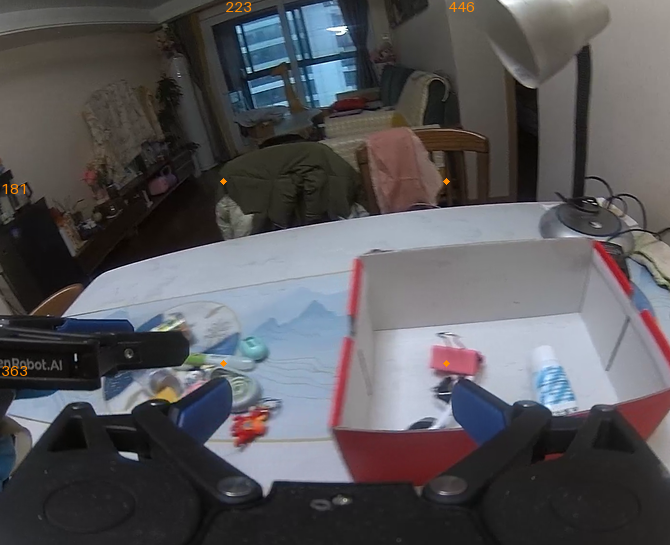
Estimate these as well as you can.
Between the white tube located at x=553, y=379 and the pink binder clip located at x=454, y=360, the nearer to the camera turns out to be the white tube.
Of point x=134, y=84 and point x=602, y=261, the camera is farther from point x=134, y=84.
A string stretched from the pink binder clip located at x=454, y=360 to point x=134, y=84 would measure 4.573 meters.
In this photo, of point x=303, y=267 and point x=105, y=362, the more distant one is point x=303, y=267.
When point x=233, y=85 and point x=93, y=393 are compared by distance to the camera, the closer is point x=93, y=393.
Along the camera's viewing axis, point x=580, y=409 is 0.276 meters out.
